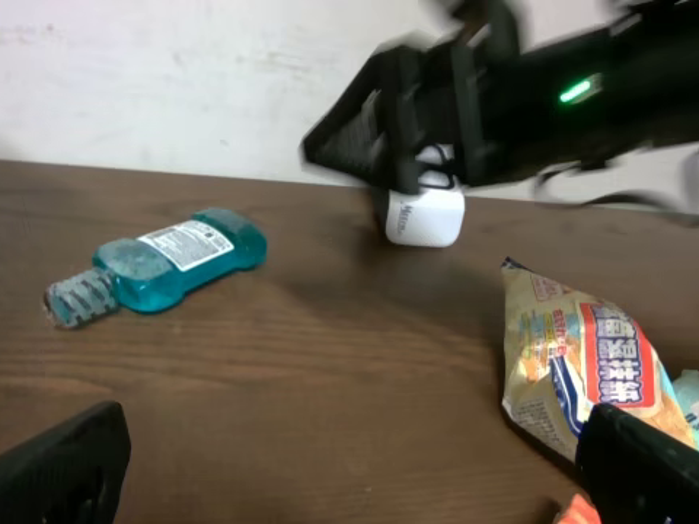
Should the jaws be shifted right to match up with the bottle at (152,268)? -> no
The bottle at (152,268) — how far ahead of the fingertips along the approach axis? -> 0.25 m
side-to-side offset of the snack bag at (562,341) from fingertips -> right: 0.15 m
The snack bag at (562,341) — depth? -> 0.34 m
